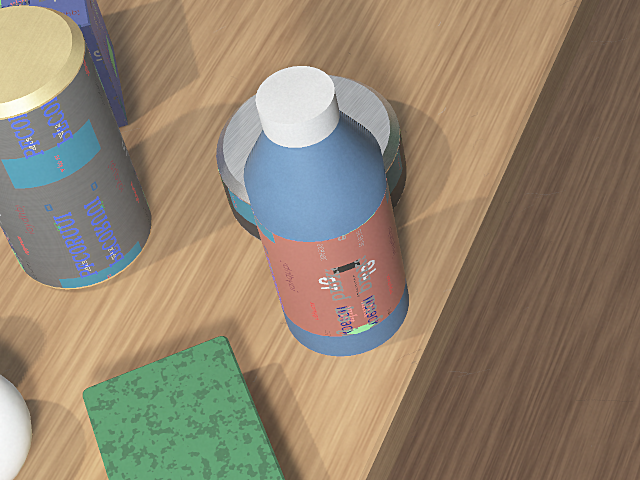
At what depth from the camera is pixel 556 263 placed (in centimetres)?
144.7

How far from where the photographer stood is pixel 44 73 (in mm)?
613

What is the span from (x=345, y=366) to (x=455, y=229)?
3.38 inches

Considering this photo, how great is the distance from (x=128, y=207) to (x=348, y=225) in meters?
0.13

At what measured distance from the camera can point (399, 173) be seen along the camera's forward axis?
688 mm

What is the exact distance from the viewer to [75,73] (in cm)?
61.6

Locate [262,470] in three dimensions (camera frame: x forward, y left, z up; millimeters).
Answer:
(586, 22, -89)

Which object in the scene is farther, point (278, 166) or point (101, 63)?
point (101, 63)

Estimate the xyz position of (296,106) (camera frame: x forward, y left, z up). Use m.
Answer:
(0.563, 0.009, 0.050)

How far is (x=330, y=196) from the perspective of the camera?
57.8 centimetres

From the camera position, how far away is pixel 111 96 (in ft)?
2.44

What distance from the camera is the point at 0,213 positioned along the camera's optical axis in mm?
664

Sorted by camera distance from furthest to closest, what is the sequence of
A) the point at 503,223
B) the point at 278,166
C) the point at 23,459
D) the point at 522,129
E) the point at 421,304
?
the point at 503,223
the point at 522,129
the point at 421,304
the point at 23,459
the point at 278,166

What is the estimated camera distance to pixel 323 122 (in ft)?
1.85

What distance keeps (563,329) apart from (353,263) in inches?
32.43

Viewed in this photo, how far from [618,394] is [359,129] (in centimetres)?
81.5

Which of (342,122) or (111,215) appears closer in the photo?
(342,122)
